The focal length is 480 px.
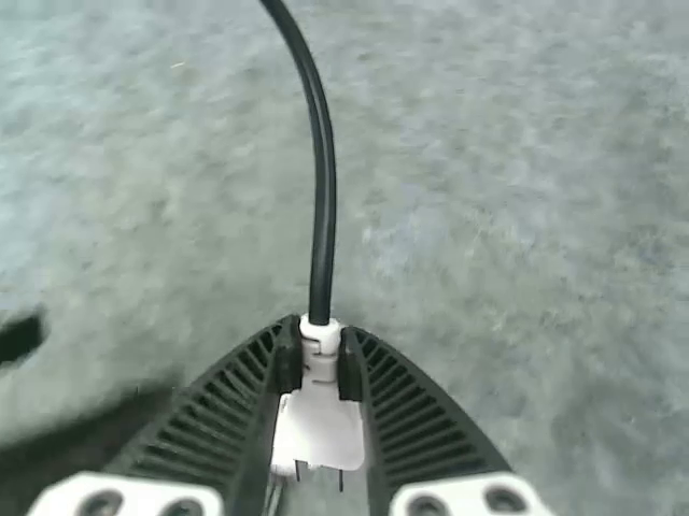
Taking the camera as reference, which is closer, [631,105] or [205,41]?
[631,105]

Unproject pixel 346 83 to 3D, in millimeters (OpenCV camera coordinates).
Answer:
(-4, -76, 210)

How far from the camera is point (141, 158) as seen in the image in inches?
8.32

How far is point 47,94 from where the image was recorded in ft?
0.73

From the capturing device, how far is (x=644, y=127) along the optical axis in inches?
7.70

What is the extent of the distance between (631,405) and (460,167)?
4.34 inches

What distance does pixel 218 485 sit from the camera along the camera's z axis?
0.254ft

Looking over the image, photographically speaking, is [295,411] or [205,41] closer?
[295,411]

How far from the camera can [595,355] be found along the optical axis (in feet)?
0.60

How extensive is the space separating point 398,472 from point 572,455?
0.12 meters

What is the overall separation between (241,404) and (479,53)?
17.8 centimetres

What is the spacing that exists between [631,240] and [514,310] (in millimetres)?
53

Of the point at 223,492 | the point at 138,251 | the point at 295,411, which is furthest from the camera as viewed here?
the point at 138,251

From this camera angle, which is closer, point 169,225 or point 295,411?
point 295,411

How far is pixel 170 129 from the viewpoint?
21.3 cm

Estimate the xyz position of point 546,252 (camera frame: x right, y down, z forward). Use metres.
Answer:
(0.074, -0.002, 0.190)

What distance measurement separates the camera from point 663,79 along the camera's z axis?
199mm

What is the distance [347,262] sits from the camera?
0.642 ft

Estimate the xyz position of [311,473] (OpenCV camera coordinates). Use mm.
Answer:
(-17, 81, 183)

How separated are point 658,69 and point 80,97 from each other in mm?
250

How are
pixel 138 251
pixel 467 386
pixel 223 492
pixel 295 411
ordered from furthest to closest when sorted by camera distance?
1. pixel 138 251
2. pixel 467 386
3. pixel 295 411
4. pixel 223 492

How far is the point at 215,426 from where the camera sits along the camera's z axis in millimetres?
89

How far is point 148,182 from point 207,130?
0.110 ft
